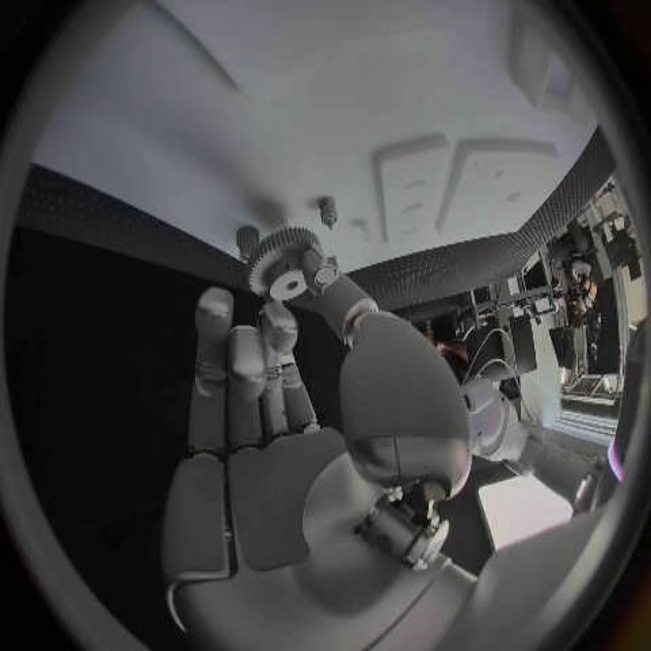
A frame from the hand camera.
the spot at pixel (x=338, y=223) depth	16.6 centimeters
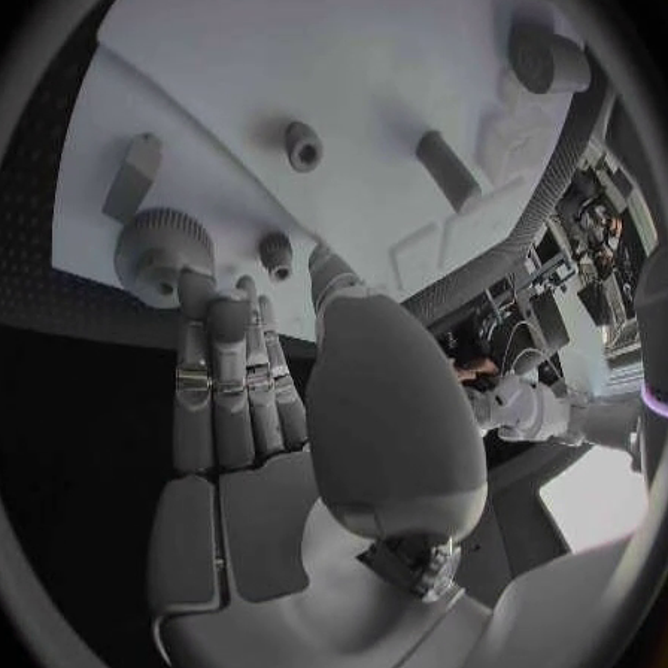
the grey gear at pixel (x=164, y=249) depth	7.1 centimeters
